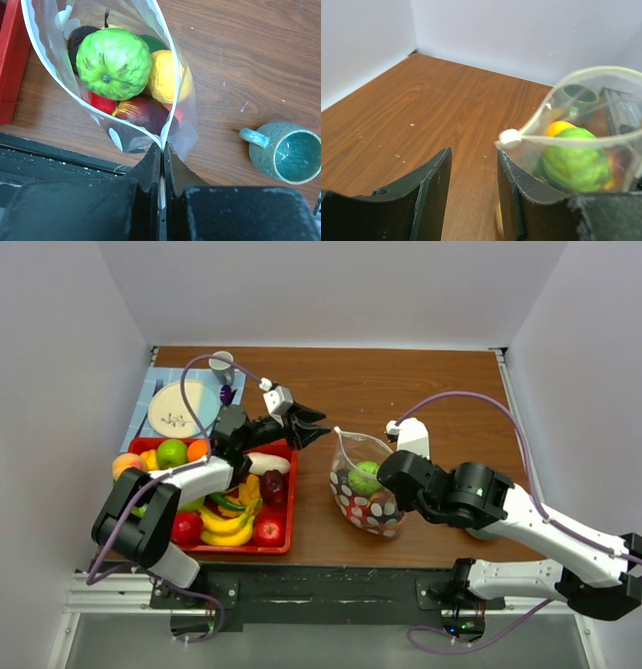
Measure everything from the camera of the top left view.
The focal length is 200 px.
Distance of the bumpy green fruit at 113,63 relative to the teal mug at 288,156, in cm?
That's roughly 37.5 cm.
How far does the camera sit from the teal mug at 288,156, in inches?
That's 15.1 in.
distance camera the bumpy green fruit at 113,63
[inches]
It's 6.7 in away.
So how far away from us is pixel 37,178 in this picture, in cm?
I'd estimate 36.4 cm.
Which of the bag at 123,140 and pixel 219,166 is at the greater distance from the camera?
Pixel 219,166 is the more distant one.
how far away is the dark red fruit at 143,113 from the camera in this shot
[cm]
20.9 cm.
